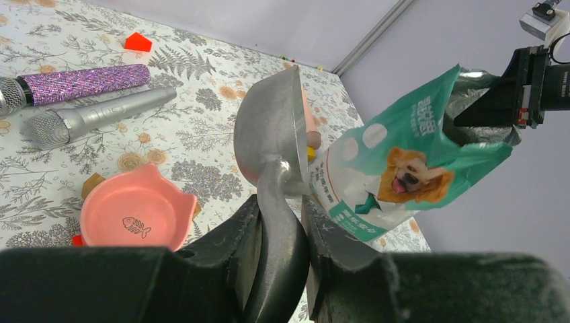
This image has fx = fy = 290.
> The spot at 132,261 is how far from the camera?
Depth: 1.3 in.
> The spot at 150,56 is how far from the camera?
Depth: 23.0 in.
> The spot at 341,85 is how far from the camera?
Depth: 40.5 in.
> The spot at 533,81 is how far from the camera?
Depth: 13.8 in.
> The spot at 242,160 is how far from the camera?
Depth: 6.4 in.
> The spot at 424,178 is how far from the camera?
Depth: 14.8 in.
